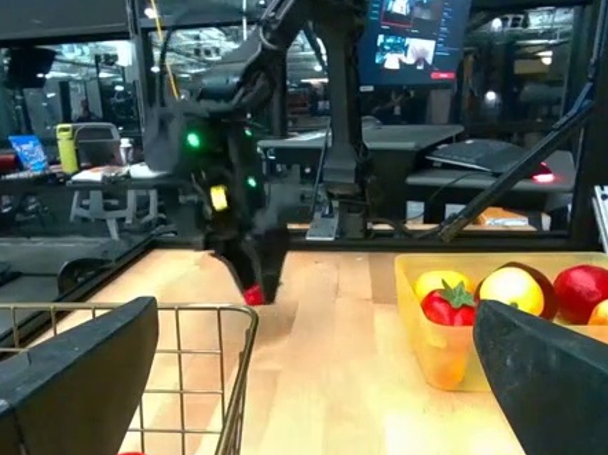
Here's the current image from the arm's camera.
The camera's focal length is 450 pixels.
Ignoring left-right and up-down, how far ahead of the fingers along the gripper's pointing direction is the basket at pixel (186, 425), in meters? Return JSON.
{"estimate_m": 0.193}
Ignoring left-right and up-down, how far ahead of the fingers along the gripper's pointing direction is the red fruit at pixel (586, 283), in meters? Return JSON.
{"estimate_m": 0.266}
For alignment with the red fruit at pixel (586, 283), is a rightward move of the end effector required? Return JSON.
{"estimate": true}
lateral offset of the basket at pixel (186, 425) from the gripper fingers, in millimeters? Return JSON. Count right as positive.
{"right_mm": -88}
